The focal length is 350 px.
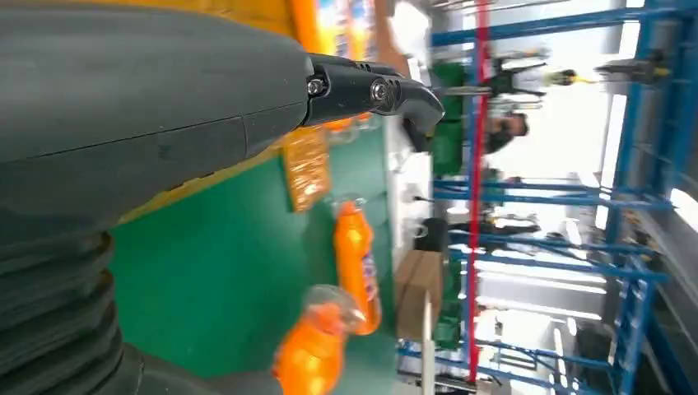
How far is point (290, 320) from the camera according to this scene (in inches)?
21.50

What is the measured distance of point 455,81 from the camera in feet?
7.447

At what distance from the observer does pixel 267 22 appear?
1.470ft

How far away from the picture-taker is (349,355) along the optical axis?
73.5 centimetres

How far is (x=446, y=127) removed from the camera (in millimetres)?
2275
